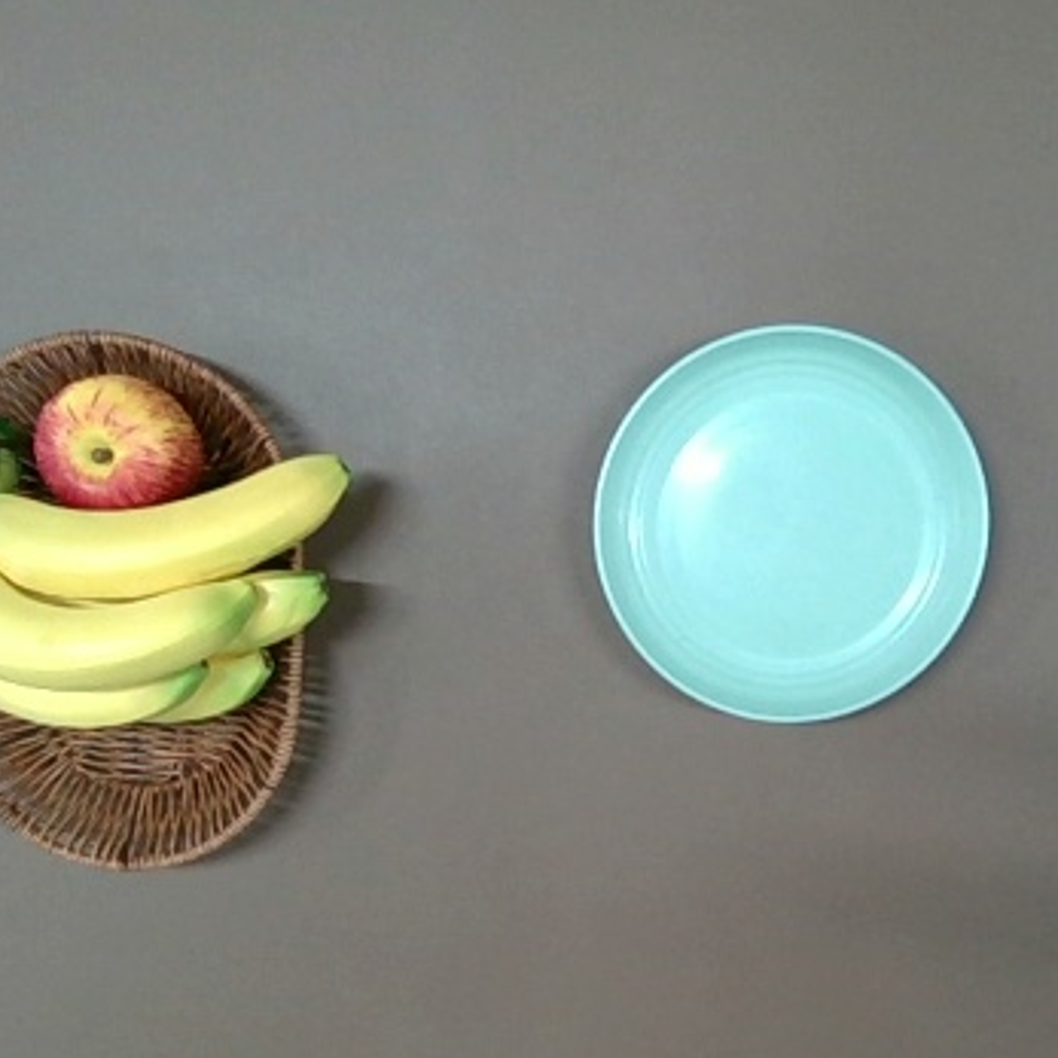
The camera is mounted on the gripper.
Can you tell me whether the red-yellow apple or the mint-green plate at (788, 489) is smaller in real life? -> The red-yellow apple.
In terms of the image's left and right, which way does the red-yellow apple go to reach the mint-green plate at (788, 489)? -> Right.
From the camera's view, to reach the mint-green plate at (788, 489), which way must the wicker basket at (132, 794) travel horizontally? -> Right.
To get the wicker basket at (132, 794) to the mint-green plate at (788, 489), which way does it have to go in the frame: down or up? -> Up.
